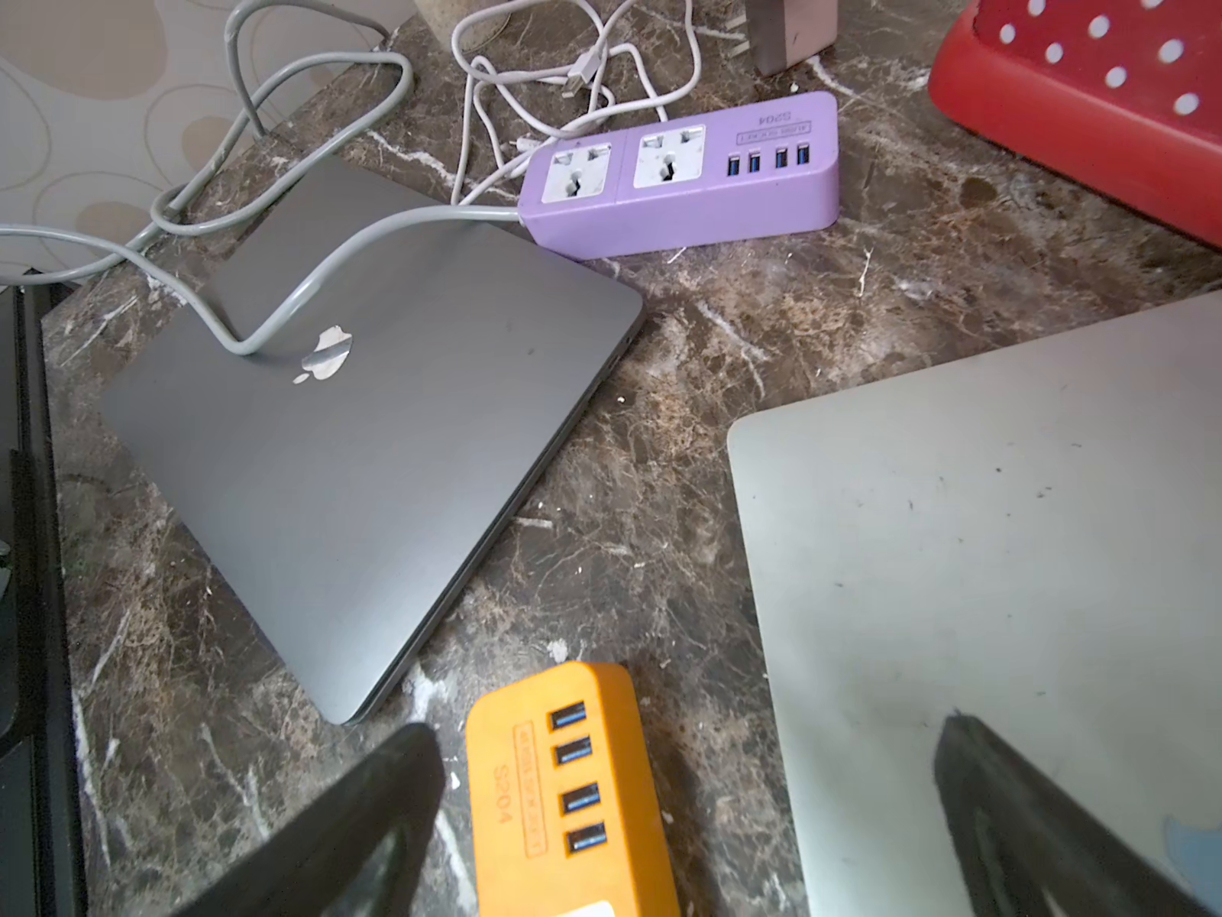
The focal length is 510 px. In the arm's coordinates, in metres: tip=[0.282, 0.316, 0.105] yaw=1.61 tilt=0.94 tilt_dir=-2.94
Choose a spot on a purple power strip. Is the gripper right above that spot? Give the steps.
Purple power strip: pixel (596, 208)
Spot straight below the gripper: (751, 737)
Gap right in the picture ≈ -0.060 m
Gap up in the picture ≈ 0.213 m
Picture right, in the arm's axes = (cos(yaw), sin(yaw)) = (cos(1.61), sin(1.61)) = (-0.039, 0.999)
Picture up, in the arm's axes = (-sin(yaw), cos(yaw)) = (-0.999, -0.039)
Move = gap right * picture right + gap up * picture up = -0.060 * (-0.039, 0.999) + 0.213 * (-0.999, -0.039) = (-0.210, -0.068) m
Goal = tip + move = (0.282, 0.316) + (-0.210, -0.068) = (0.072, 0.248) m
Length of the move = sqrt((-0.210)^2 + (-0.068)^2) = 0.221 m
Lined up (within 0.02 m)? 0.221 >= 0.02, so no
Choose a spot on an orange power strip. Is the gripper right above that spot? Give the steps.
Orange power strip: pixel (566, 810)
Spot straight below the gripper: (751, 737)
Gap right in the picture ≈ -0.054 m
Gap up in the picture ≈ -0.018 m
Picture right, in the arm's axes = (cos(yaw), sin(yaw)) = (cos(1.61), sin(1.61)) = (-0.039, 0.999)
Picture up, in the arm's axes = (-sin(yaw), cos(yaw)) = (-0.999, -0.039)
Move = gap right * picture right + gap up * picture up = -0.054 * (-0.039, 0.999) + (-0.018) * (-0.999, -0.039) = (0.020, -0.053) m
Goal = tip + move = (0.282, 0.316) + (0.020, -0.053) = (0.302, 0.263) m
Length of the move = sqrt(0.020^2 + (-0.053)^2) = 0.057 m
Lined up (within 0.02 m)? 0.057 >= 0.02, so no
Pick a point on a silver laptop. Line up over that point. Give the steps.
Silver laptop: pixel (347, 485)
Spot straight below the gripper: (751, 737)
Gap right in the picture ≈ -0.186 m
Gap up in the picture ≈ 0.098 m
Picture right, in the arm's axes = (cos(yaw), sin(yaw)) = (cos(1.61), sin(1.61)) = (-0.039, 0.999)
Picture up, in the arm's axes = (-sin(yaw), cos(yaw)) = (-0.999, -0.039)
Move = gap right * picture right + gap up * picture up = -0.186 * (-0.039, 0.999) + 0.098 * (-0.999, -0.039) = (-0.091, -0.190) m
Goal = tip + move = (0.282, 0.316) + (-0.091, -0.190) = (0.191, 0.126) m
Length of the move = sqrt((-0.091)^2 + (-0.190)^2) = 0.211 m
Lined up to begin with (within 0.02 m)? 0.211 >= 0.02, so no
